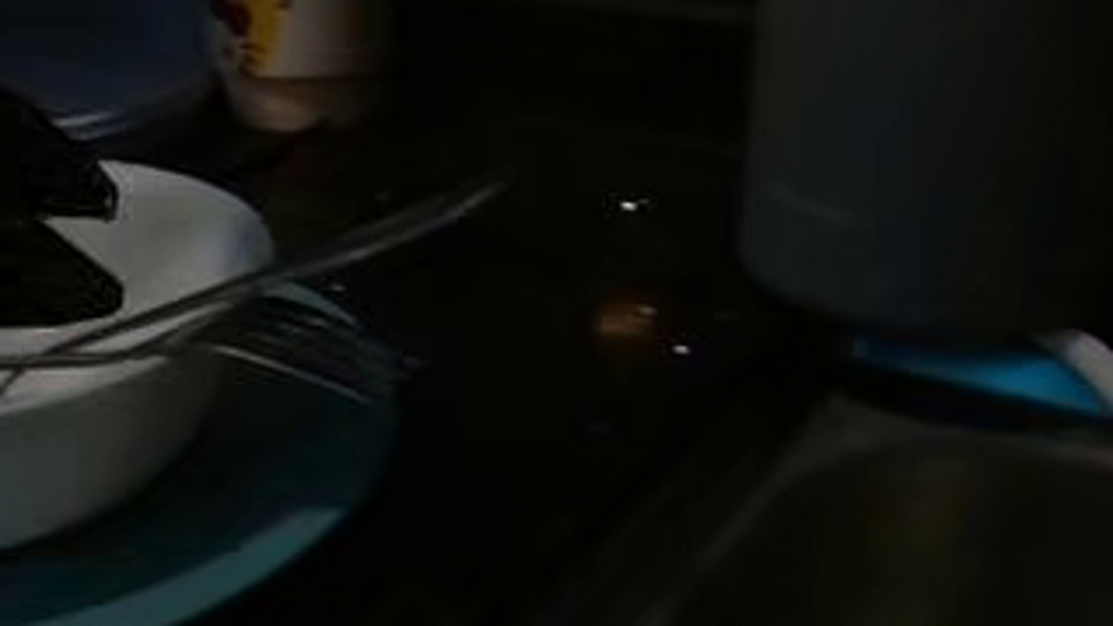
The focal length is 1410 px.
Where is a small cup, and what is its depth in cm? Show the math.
Location: (295, 5)
Edges: (211, 17), (397, 17)
Span in the image = 397 - 211 = 186 px
Physical span ≈ 7.5 cm
Depth = focal length · physical span / span in the image = 1410 · 7.5 / 186 = 56.9 cm
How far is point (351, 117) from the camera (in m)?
0.585
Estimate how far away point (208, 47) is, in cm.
59.1
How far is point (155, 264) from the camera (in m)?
0.342
